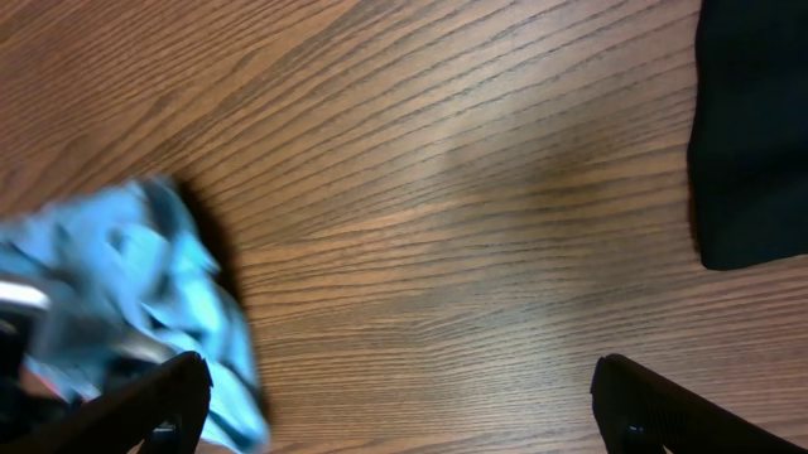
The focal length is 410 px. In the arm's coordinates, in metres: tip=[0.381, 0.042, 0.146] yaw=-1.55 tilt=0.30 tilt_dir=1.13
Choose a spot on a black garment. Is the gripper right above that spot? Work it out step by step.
Black garment: pixel (748, 153)
Spot straight below the gripper: (473, 211)
Offset right in the picture ≈ 0.126 m
Offset up in the picture ≈ 0.039 m
Picture right, in the arm's axes = (cos(yaw), sin(yaw)) = (cos(-1.55), sin(-1.55)) = (0.021, -1.000)
Picture up, in the arm's axes = (-sin(yaw), cos(yaw)) = (1.000, 0.021)
Move = offset right × picture right + offset up × picture up = 0.126 × (0.021, -1.000) + 0.039 × (1.000, 0.021) = (0.042, -0.125) m
Target = tip + move = (0.381, 0.042) + (0.042, -0.125) = (0.423, -0.083) m
Length of the move = √(0.042² + (-0.125)²) = 0.132 m
Lined up (within 0.02 m)? 0.132 ≥ 0.02, so no
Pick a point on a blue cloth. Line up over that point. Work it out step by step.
Blue cloth: pixel (135, 237)
Spot straight below the gripper: (473, 211)
Offset right in the picture ≈ -0.211 m
Offset up in the picture ≈ -0.025 m
Picture right, in the arm's axes = (cos(yaw), sin(yaw)) = (cos(-1.55), sin(-1.55)) = (0.021, -1.000)
Picture up, in the arm's axes = (-sin(yaw), cos(yaw)) = (1.000, 0.021)
Move = offset right × picture right + offset up × picture up = -0.211 × (0.021, -1.000) + (-0.025) × (1.000, 0.021) = (-0.029, 0.210) m
Target = tip + move = (0.381, 0.042) + (-0.029, 0.210) = (0.352, 0.252) m
Length of the move = √((-0.029)² + 0.210²) = 0.212 m
Lined up before the move (within 0.02 m)? 0.212 ≥ 0.02, so no
